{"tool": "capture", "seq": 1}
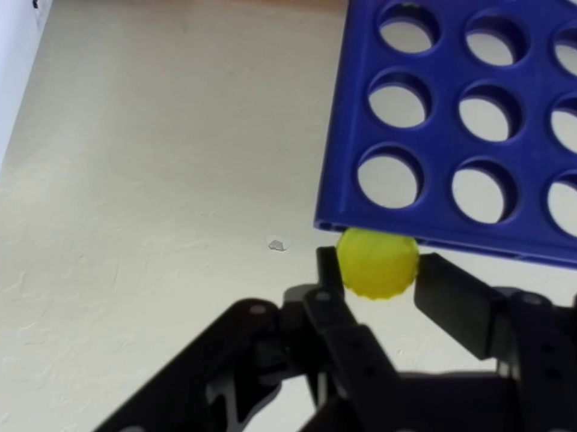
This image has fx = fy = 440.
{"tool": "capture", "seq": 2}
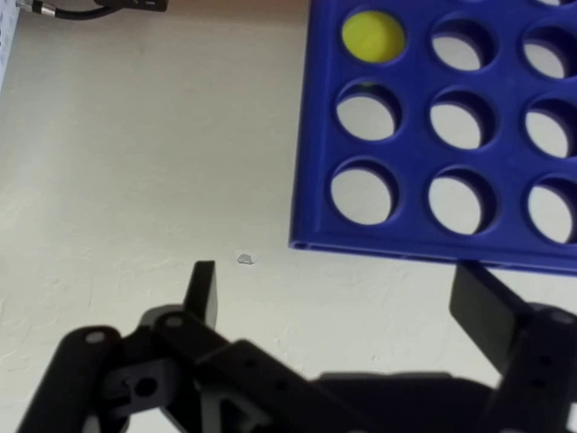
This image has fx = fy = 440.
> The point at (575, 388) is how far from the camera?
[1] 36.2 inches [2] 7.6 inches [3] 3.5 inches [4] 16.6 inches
3
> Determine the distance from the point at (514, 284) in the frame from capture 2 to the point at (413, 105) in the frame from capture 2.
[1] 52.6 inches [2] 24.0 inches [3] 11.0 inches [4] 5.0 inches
3
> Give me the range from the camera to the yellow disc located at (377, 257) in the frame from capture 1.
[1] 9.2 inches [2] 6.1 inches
2
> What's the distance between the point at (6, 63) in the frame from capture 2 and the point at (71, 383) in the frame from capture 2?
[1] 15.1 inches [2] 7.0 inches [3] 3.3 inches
1
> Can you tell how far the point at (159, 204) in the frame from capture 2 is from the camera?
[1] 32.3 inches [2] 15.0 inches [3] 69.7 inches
2
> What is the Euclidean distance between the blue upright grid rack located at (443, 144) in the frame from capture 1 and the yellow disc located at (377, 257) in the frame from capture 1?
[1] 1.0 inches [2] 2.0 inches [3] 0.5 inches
2
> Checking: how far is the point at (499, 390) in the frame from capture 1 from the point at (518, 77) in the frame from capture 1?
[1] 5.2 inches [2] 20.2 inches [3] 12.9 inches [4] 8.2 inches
1
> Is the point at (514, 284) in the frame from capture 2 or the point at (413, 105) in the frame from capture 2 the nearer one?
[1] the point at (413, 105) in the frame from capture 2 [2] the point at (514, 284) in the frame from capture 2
1
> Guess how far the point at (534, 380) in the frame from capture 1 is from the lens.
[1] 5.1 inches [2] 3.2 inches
2
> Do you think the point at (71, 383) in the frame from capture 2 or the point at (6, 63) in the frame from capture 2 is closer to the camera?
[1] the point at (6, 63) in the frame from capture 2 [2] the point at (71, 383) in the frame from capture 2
2
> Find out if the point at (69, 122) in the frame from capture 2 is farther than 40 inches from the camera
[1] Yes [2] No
2
